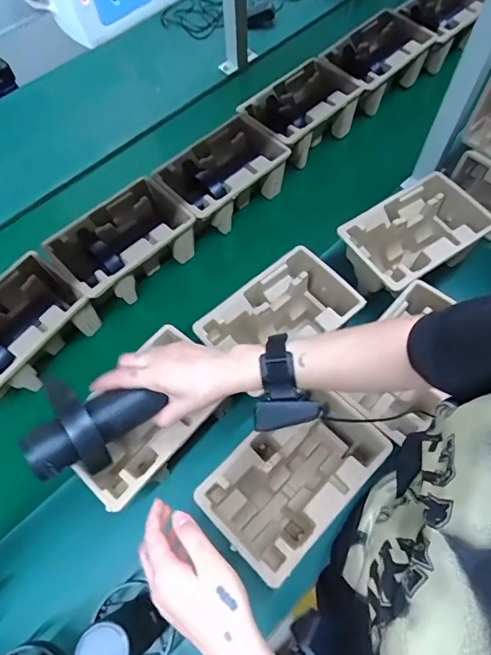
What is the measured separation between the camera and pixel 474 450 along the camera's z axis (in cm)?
26.5

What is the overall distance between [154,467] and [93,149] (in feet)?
3.258

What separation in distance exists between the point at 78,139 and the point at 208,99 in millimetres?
382

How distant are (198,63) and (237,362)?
921mm

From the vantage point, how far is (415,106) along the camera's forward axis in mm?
1072

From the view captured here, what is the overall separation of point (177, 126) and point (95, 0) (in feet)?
3.402

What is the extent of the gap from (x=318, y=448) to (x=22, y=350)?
1.520 ft

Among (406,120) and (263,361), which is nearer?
(263,361)

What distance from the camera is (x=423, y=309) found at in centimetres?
64.8

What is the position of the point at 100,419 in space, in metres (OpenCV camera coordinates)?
(-0.160, 0.101, 0.475)

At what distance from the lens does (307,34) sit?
1097 millimetres

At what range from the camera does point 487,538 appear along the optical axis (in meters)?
0.234

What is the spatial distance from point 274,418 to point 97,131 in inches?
41.50

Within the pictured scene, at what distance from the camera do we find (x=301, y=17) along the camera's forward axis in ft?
3.519

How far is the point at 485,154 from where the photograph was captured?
70.3 cm

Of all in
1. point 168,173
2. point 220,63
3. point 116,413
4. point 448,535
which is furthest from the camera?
point 220,63

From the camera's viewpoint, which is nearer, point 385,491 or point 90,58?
point 385,491

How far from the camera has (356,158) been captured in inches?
40.06

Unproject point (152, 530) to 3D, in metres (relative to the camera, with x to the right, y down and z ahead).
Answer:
(-0.086, 0.188, 0.397)

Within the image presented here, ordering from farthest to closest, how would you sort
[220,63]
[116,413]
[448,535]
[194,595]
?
[220,63] > [116,413] > [194,595] > [448,535]

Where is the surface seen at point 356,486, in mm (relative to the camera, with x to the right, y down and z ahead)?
(136, 196, 529)

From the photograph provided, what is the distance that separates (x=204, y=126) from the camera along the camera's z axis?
1147 mm
